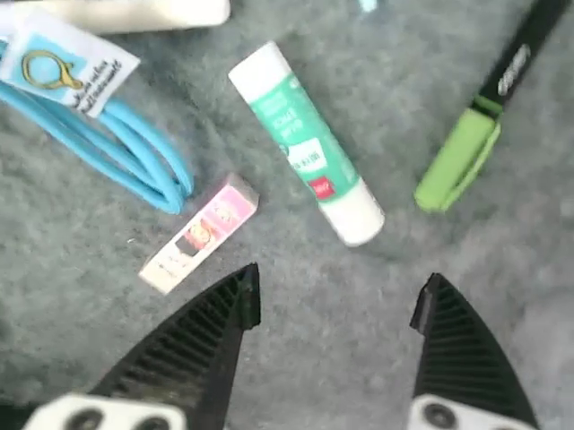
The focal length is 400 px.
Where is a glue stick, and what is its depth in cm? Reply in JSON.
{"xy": [305, 144], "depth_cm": 14.7}
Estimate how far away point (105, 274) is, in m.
0.191
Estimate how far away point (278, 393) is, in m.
0.219
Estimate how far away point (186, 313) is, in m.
0.105
